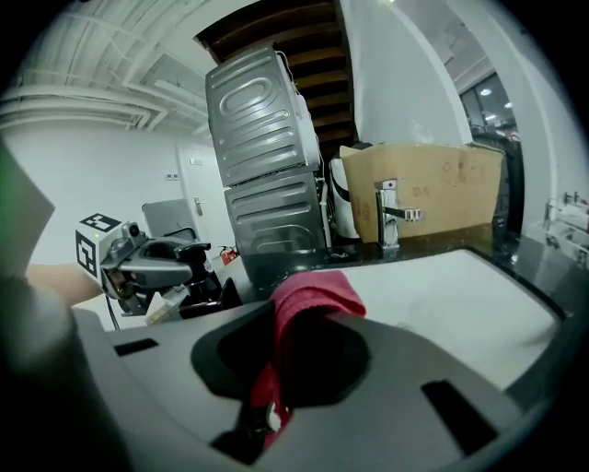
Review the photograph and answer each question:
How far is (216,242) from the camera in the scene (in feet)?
7.674

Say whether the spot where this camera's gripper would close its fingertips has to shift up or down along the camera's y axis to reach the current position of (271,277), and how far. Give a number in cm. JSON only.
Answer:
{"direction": "down", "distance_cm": 4.8}

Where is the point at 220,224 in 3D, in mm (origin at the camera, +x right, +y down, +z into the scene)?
(-1272, -197, 2461)

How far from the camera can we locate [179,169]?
1689 millimetres

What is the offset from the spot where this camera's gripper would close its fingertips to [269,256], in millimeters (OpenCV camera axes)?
(-55, 19, 343)

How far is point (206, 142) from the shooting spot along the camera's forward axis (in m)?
2.170

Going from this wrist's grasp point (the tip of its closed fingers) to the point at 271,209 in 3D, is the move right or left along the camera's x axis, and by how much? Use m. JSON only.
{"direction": "left", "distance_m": 0.073}

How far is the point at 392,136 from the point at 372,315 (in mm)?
1487

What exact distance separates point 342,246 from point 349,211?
87.9cm

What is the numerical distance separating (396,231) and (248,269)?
16.41 inches

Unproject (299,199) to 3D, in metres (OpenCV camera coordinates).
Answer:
(0.054, -0.165, 0.634)

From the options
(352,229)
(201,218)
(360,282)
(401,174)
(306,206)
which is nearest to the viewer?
(360,282)

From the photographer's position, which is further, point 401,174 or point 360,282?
point 401,174

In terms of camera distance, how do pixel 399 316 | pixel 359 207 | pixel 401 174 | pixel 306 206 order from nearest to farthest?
pixel 399 316, pixel 401 174, pixel 359 207, pixel 306 206

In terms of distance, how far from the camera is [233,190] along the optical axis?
70.0 cm

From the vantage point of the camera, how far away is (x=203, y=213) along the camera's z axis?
2134 mm

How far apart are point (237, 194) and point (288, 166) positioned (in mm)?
305

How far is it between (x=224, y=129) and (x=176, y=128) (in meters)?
2.087

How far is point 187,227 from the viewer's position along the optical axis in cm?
159.6

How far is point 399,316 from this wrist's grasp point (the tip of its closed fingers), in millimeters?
187

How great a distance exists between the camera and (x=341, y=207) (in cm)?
119.2

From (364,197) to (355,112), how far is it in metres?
1.757

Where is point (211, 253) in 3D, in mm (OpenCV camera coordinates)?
(-1315, 310, 2195)

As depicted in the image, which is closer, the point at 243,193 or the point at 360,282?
the point at 360,282

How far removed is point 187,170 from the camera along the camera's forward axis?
71.97 inches

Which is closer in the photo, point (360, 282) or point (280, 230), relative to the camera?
point (360, 282)

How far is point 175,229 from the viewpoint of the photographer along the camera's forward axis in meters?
1.455
